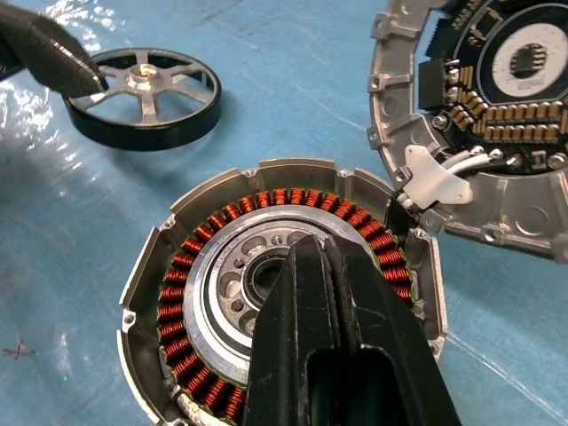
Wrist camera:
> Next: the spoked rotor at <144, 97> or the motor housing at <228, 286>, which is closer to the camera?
That's the motor housing.
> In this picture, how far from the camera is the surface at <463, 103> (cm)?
Roughly 9.9 centimetres from the viewpoint.
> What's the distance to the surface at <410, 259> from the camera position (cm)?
Its depth is about 11.1 centimetres.
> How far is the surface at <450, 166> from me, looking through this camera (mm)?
Close to 101 millimetres.
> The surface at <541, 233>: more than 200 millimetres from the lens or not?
no
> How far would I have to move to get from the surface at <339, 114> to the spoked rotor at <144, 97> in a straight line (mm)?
It comes to 108 millimetres.
